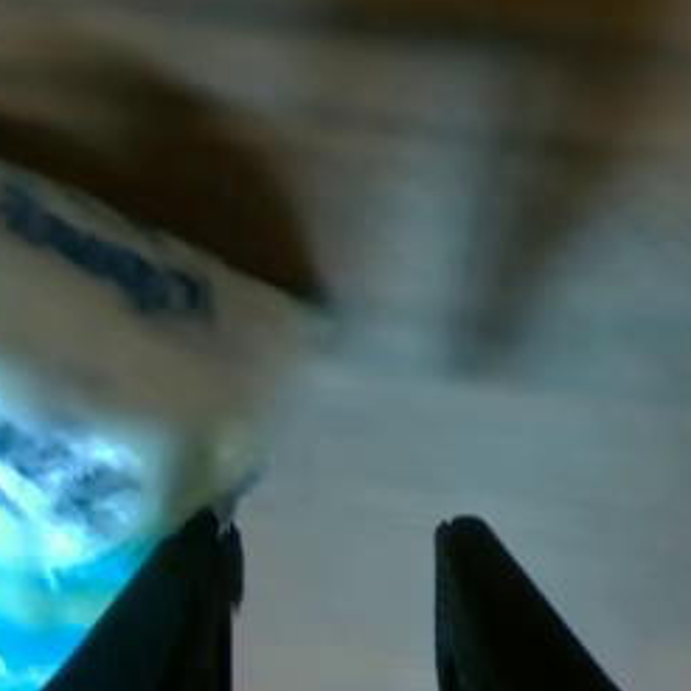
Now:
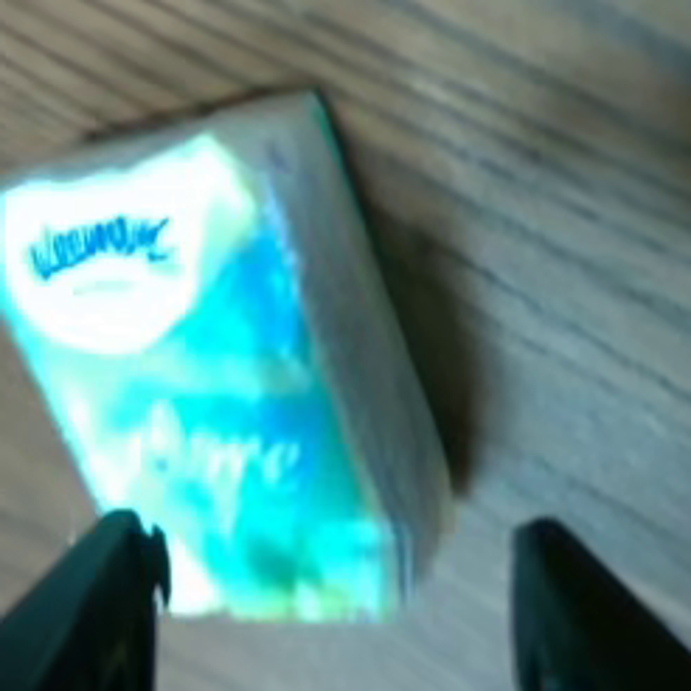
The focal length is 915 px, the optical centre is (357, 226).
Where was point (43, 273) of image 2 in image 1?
moved
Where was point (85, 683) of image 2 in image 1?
on the gripper
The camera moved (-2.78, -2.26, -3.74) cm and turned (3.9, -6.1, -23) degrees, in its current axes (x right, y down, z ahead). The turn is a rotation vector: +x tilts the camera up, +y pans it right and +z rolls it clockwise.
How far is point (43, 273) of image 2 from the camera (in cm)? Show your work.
Match in image 1: it moved, so can't triangulate
Estimated depth ≈ 12.5 cm
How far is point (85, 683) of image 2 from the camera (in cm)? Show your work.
Match in image 1: it moves with the camera, so can't triangulate
Estimated depth ≈ 6.1 cm
